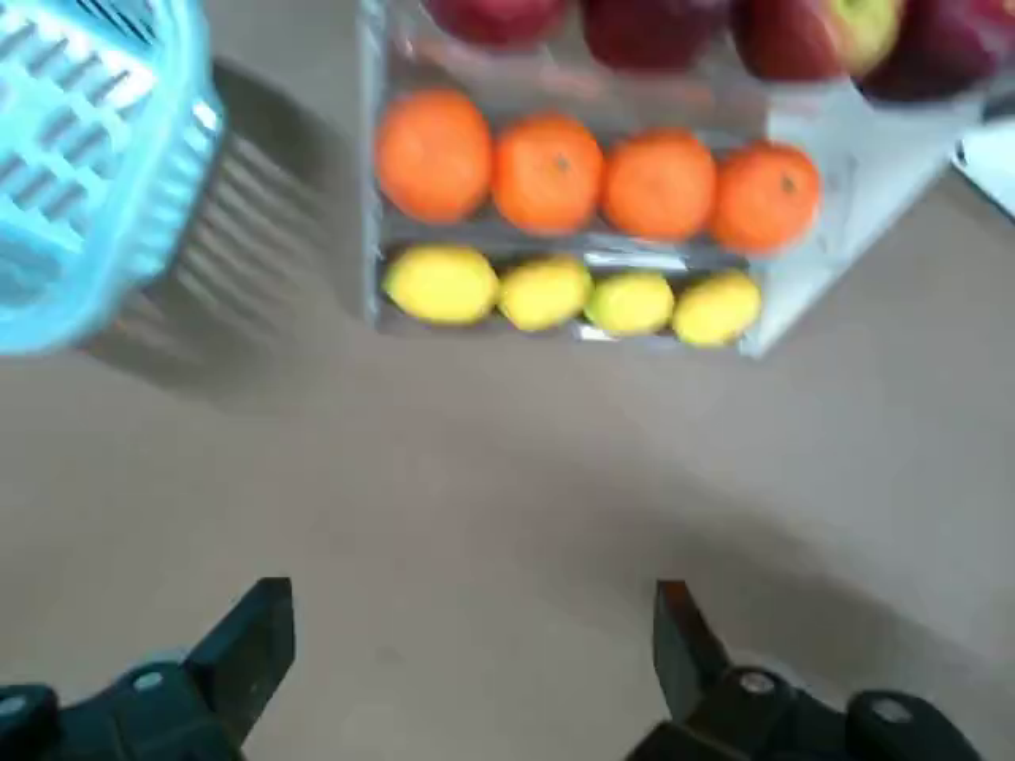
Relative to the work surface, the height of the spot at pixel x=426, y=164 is 16cm.
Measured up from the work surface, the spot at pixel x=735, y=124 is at 13cm.
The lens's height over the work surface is 54cm.
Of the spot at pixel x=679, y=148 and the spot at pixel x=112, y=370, the spot at pixel x=679, y=148 is higher.
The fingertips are 39cm off the work surface.
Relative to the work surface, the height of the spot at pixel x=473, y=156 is 16cm.
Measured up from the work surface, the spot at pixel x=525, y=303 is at 5cm.
